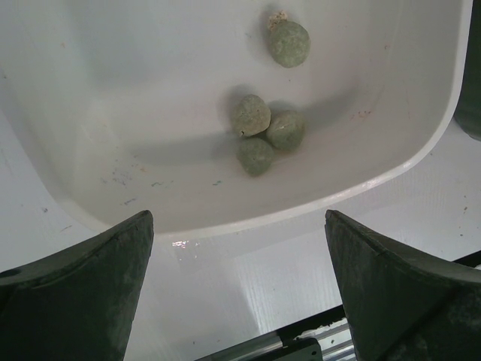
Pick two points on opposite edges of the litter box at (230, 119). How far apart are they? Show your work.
Actual size ≈ 27.1 cm
Opposite edges: (10, 119), (449, 119)
Size in the image = 449 - 10 = 439 px
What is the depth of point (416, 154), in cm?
20.9
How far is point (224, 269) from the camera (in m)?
0.29
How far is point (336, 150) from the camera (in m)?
0.25
